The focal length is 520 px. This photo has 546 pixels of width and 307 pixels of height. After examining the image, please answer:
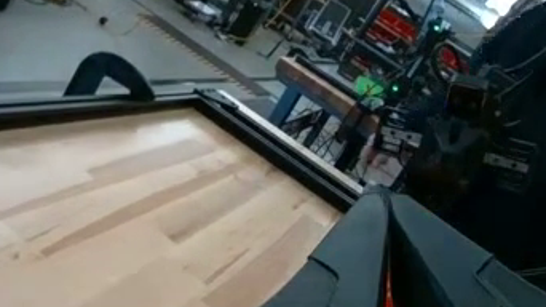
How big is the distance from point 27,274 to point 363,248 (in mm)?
341

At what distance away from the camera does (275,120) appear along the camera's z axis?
209.8 cm

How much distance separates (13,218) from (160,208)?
14.0 cm

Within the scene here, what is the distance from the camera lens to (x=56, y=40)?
11.517 ft

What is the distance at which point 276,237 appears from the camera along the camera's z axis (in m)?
0.593

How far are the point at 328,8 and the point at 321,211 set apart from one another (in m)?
4.918

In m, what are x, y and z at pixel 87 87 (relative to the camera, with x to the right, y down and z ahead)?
(-0.232, -0.085, 0.691)

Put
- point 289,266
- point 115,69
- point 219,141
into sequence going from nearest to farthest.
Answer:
point 289,266, point 115,69, point 219,141

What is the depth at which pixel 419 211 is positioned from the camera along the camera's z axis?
0.091 m

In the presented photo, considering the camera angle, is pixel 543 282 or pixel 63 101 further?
pixel 543 282

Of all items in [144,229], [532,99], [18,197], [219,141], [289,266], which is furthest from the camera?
[532,99]

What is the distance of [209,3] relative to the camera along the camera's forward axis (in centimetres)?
589.9

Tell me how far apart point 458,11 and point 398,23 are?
5.119ft

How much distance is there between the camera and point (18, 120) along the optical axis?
20.18 inches

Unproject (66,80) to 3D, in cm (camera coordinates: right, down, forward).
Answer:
(-113.8, -41.1, 305.6)

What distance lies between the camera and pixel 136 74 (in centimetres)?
68.3

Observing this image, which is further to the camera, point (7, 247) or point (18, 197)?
point (18, 197)

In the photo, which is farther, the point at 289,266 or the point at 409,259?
the point at 289,266

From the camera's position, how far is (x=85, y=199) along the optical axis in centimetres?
47.2

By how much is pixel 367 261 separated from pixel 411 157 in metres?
0.560

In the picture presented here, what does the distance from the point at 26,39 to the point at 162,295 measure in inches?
128.43

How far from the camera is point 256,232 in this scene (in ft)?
1.901

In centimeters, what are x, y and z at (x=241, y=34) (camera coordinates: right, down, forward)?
(-32.5, -133.4, 584.0)
